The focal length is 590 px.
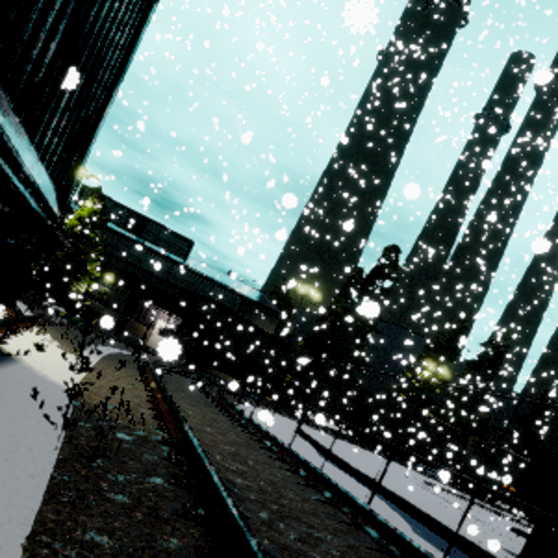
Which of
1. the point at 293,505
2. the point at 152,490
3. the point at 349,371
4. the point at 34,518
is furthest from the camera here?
the point at 349,371

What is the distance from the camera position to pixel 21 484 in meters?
2.70

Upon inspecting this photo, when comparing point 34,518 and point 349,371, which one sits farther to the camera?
point 349,371

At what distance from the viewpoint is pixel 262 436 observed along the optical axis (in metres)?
10.3

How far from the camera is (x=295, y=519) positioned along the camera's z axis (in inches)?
186

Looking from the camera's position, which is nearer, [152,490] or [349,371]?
[152,490]

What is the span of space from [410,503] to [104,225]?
4290 centimetres

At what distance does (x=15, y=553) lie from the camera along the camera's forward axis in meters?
1.97

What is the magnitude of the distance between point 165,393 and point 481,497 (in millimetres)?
49070

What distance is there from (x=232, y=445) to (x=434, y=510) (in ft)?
25.2

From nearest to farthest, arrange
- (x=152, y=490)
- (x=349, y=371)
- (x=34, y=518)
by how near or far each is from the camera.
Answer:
1. (x=34, y=518)
2. (x=152, y=490)
3. (x=349, y=371)

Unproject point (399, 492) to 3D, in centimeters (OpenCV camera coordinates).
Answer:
(293, 522, 1393)

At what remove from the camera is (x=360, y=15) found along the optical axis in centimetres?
322

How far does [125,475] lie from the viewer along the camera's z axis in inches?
144

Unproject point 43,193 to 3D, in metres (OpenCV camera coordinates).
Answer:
(-1.70, -0.58, 4.36)

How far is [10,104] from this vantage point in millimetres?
3389

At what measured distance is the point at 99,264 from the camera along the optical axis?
47.5 metres

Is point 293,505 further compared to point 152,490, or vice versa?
point 293,505

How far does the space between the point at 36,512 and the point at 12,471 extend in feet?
1.31

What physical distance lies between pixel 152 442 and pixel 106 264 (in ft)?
155

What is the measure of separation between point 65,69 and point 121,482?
2892 millimetres

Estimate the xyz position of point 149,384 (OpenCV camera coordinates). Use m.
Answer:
(-2.31, 1.90, 10.20)

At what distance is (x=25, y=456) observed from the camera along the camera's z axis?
3.18m
